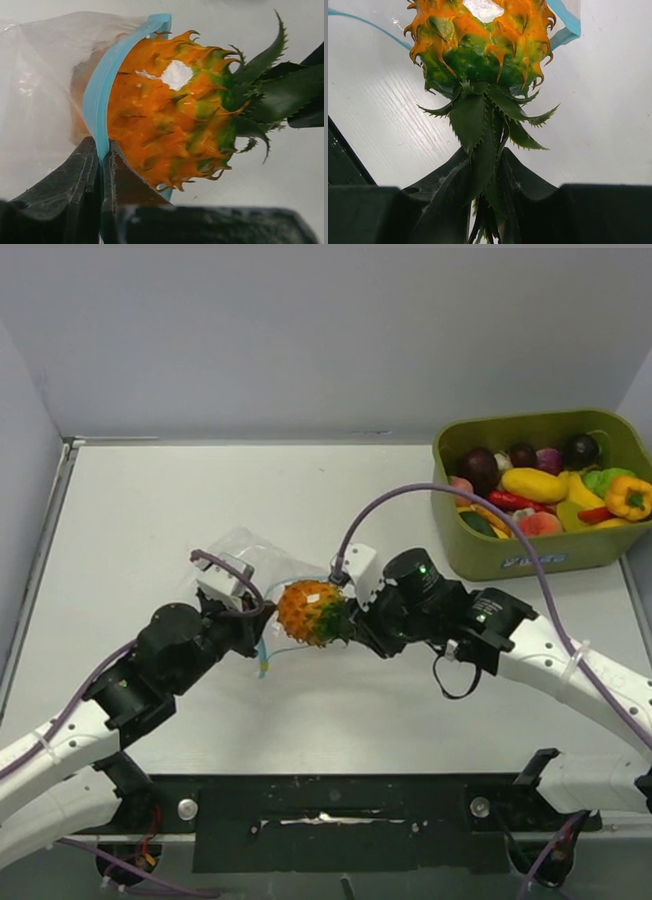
Which is nearer in depth, the toy pineapple at x=169, y=111 or pixel x=193, y=203? Format: JSON -> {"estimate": "toy pineapple at x=169, y=111"}
Quick one: depth of pixel x=167, y=178 in millimeters? Format: JSON -> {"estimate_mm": 182}
camera to pixel x=215, y=235 distance pls
I need it in millimeters. Format: JSON -> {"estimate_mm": 34}
What distance separates pixel x=4, y=16 from the camera in millimeters? Format: JSON -> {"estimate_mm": 373}
